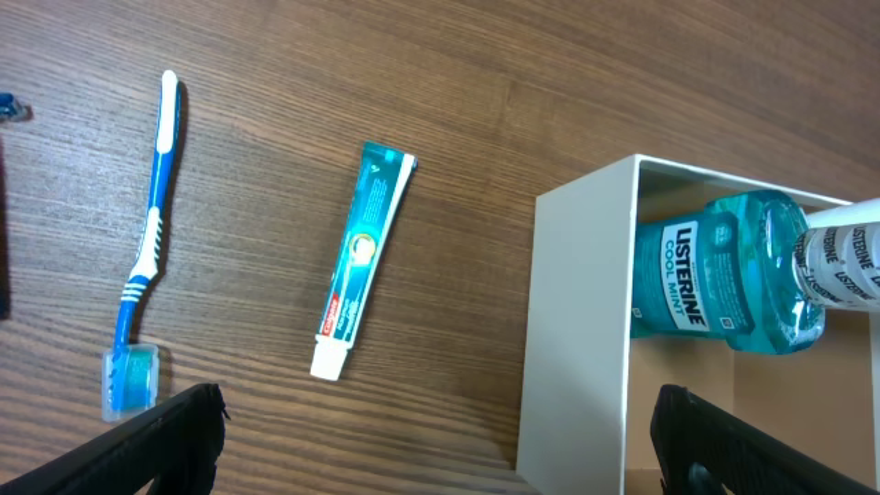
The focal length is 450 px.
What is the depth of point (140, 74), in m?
0.251
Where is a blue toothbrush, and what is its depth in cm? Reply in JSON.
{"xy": [129, 385], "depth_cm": 22.1}
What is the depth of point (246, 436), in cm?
24.5
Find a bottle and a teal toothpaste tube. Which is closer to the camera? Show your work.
Bottle: at (740, 275), depth ≈ 19.8 cm
Teal toothpaste tube: at (387, 164), depth ≈ 27.7 cm
Comparison: 19.8 < 27.7
Closer to the camera: bottle
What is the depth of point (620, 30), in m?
0.353
